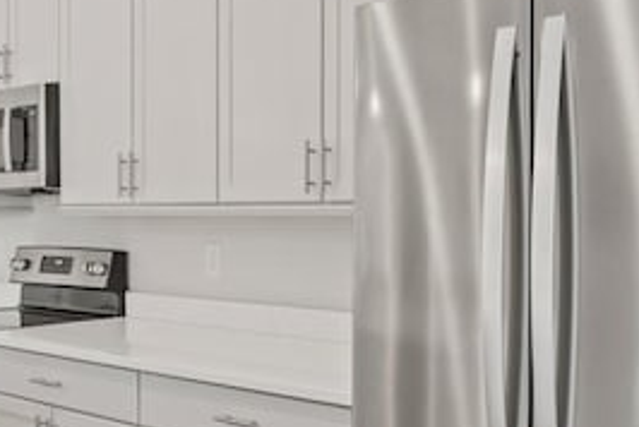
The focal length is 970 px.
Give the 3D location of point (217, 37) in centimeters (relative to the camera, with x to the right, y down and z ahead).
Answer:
(-32, -56, 311)

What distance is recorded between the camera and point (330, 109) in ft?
9.08

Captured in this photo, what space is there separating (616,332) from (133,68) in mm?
2277

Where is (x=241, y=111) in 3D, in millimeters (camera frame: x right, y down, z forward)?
(-239, -317, 3033)

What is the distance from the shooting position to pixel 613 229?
1.59 meters

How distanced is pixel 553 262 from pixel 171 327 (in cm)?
218

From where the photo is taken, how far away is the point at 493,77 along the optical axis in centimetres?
173

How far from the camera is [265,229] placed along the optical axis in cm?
340

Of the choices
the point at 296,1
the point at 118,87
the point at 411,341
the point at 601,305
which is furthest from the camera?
the point at 118,87

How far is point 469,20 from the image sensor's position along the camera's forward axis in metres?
1.80

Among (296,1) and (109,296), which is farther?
(109,296)

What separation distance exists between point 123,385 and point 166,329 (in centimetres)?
66

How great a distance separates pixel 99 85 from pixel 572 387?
7.92 ft

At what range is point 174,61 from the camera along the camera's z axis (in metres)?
3.26

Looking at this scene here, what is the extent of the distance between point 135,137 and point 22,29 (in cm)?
87

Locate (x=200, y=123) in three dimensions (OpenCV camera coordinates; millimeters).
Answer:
(-380, -292, 3169)

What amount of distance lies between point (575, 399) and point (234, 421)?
1.13 metres

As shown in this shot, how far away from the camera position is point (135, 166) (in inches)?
135

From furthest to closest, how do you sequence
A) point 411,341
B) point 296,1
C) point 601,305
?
point 296,1, point 411,341, point 601,305

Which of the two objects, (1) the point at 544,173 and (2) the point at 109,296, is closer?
(1) the point at 544,173

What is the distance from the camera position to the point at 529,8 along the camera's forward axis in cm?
170

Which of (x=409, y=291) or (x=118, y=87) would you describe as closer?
(x=409, y=291)

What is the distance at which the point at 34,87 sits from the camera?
3815mm
